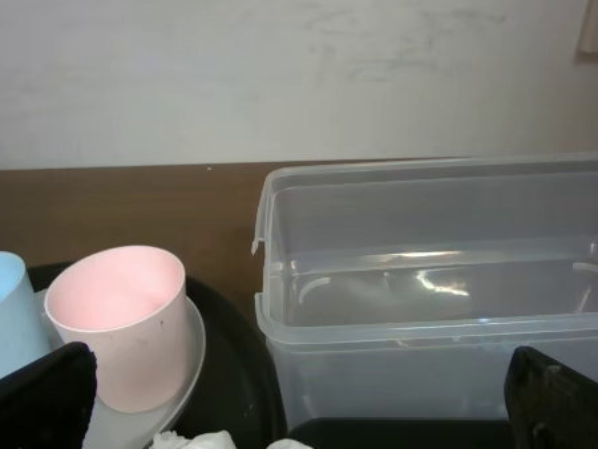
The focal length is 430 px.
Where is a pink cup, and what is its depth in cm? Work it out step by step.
Pixel: (117, 296)
Edge pixels: (93, 255), (177, 388)
Span in pixels = sqrt((177 - 93)^2 + (388 - 255)^2) = 157 px
Actual span: about 10.2 cm
Depth = focal length * actual span / span in pixels = 430 * 10.2 / 157 = 27.9 cm
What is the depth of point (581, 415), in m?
0.070
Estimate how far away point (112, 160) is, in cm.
64.1
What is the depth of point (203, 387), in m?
0.291
